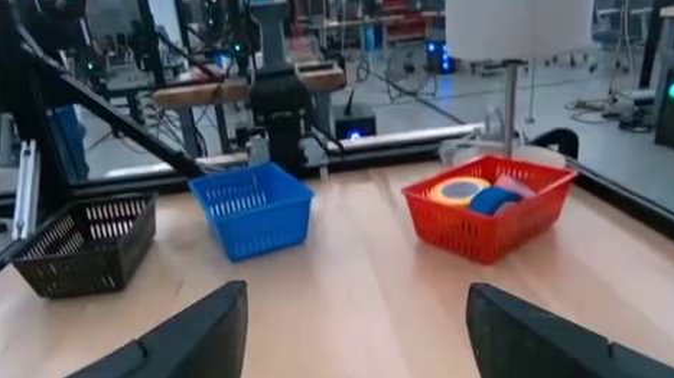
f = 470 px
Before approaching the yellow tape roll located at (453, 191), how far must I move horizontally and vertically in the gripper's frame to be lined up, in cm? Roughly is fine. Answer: right 13 centimetres; down 8 centimetres
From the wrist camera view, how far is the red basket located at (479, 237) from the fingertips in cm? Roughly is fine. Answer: 34 centimetres
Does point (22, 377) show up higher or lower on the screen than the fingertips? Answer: lower
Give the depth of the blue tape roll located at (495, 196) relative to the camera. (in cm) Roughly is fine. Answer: 42 centimetres
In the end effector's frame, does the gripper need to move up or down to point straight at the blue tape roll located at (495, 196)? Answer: down
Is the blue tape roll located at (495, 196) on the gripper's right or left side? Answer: right
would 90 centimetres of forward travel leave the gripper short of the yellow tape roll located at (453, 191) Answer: no
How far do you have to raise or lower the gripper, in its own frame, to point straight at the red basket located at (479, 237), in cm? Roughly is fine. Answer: down 10 centimetres
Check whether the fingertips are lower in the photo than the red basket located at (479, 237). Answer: yes
